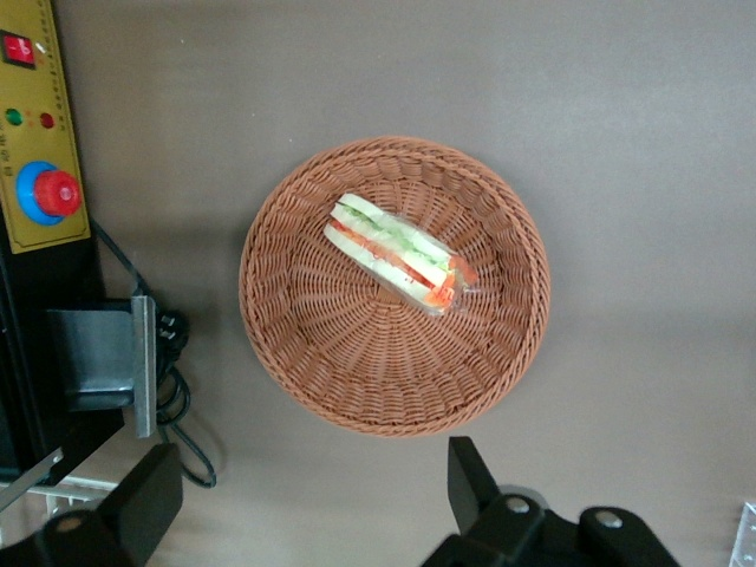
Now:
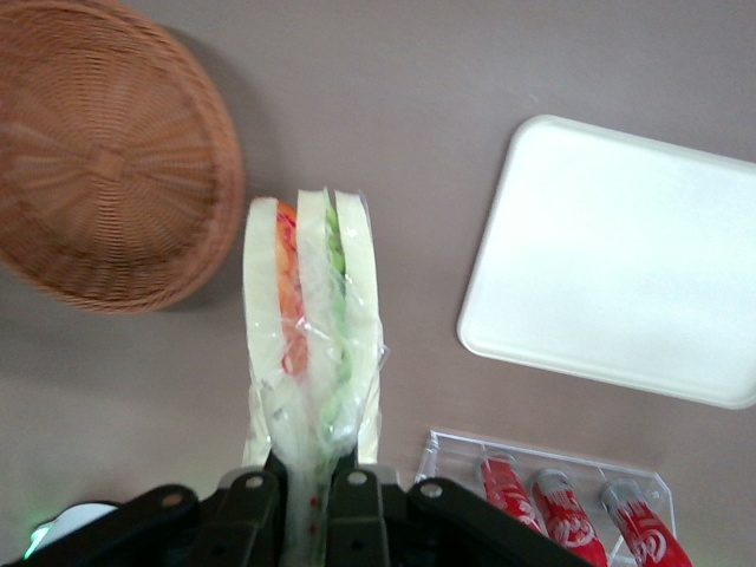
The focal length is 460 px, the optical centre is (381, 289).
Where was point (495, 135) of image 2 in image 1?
out of view
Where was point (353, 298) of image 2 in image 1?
moved
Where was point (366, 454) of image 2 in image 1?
moved
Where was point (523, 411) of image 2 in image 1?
out of view
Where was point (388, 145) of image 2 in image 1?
[672, 212]
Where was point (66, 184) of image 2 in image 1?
[347, 316]
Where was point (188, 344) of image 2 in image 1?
hidden
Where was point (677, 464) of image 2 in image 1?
out of view
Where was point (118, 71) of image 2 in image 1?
[395, 199]
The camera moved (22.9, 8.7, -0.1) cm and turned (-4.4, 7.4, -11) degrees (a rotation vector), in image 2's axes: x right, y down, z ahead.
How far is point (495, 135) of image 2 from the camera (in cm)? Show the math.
Same point in image 1: out of view, so can't triangulate
Depth ≈ 46.5 cm
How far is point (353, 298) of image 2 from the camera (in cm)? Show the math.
Same point in image 1: it moved, so can't triangulate
Depth ≈ 13.7 cm
